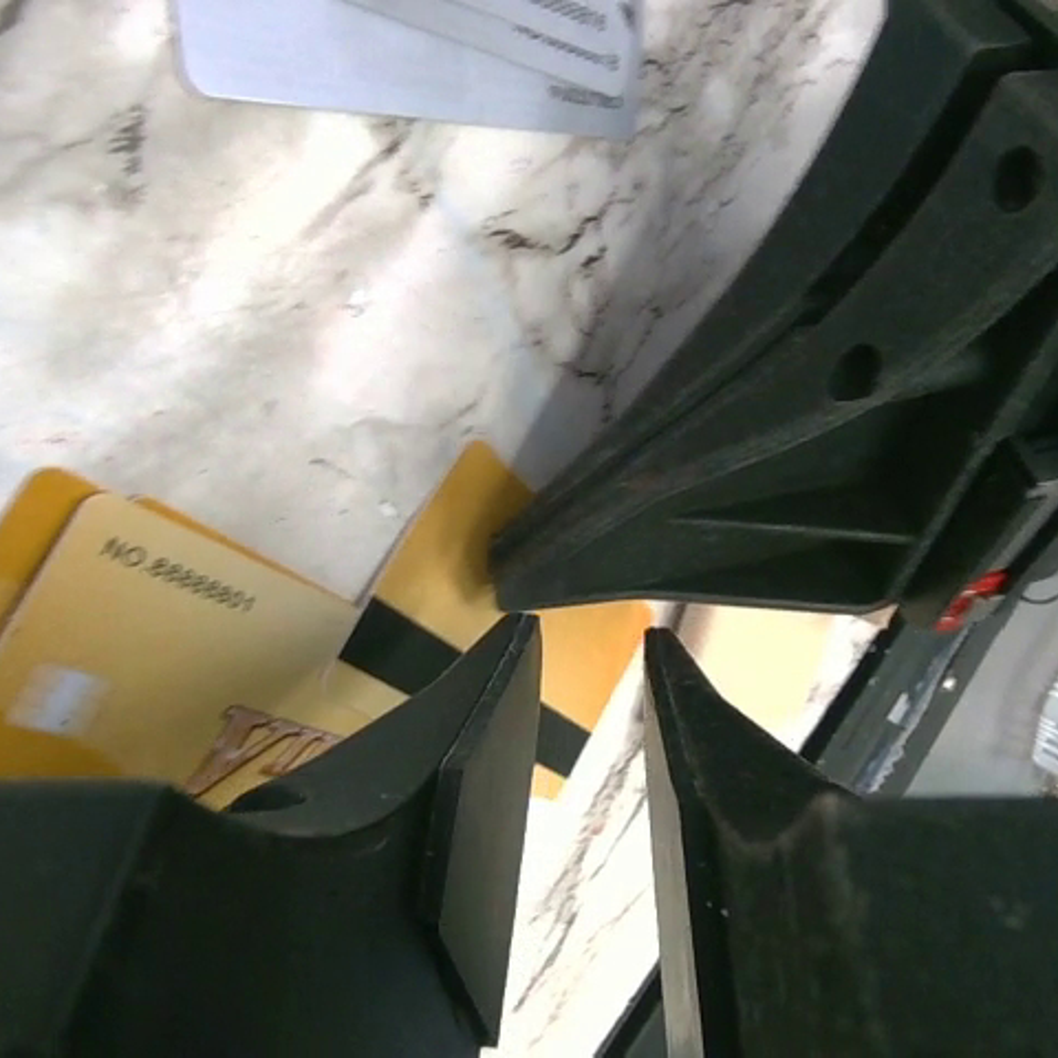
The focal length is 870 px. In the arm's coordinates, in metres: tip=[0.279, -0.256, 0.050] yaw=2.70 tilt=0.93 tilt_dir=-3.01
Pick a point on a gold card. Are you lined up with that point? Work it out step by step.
Gold card: at (146, 629)
Where the gripper would land if lowered straight down: (498, 606)
Error right in the image ≈ -0.057 m
Error up in the image ≈ 0.015 m, after correcting for the viewing angle (in raw pixels, the point is below the landing spot)
Image right, in the arm's axes = (cos(yaw), sin(yaw)) = (cos(2.70), sin(2.70)) = (-0.904, 0.427)
Image up, in the arm's axes = (-sin(yaw), cos(yaw)) = (-0.427, -0.904)
Move = error right × image right + error up × image up = -0.057 × (-0.904, 0.427) + 0.015 × (-0.427, -0.904) = (0.045, -0.038) m
Goal = tip + move = (0.279, -0.256) + (0.045, -0.038) = (0.324, -0.294) m
Distance to move = √(0.045² + (-0.038)²) = 0.059 m
Lined up (within 0.02 m)? 0.059 ≥ 0.02, so no
